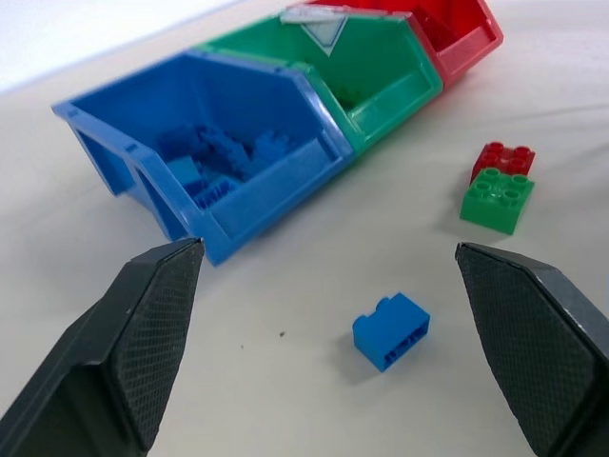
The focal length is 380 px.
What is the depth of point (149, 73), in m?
0.288
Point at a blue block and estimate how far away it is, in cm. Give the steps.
Pixel: (392, 331)
Endpoints: (362, 352), (416, 304)
Size in pixels = √((416 - 362)² + (352 - 304)²) = 72 px
Physical size ≈ 3.5 cm
Distance = focal length · physical size / size in pixels = 380 · 3.5 / 72 = 18.5 cm
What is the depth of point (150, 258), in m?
0.081
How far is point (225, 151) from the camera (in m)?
0.313
